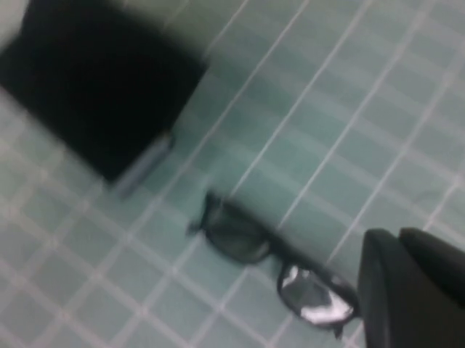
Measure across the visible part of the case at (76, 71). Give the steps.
Actual size: about 16.2 cm
Edge pixels: (17, 35), (171, 130)
Apparent size = sqrt((171 - 17)^2 + (130 - 35)^2) = 181 px
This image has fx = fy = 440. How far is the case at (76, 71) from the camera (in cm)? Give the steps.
Depth = focal length * actual size / apparent size = 440 * 16.2 / 181 = 39.4 cm
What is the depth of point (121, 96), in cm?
36.4
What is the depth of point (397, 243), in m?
0.100
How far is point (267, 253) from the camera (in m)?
0.366
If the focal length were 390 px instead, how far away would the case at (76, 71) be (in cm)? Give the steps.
Depth = focal length * actual size / apparent size = 390 * 16.2 / 181 = 34.9 cm
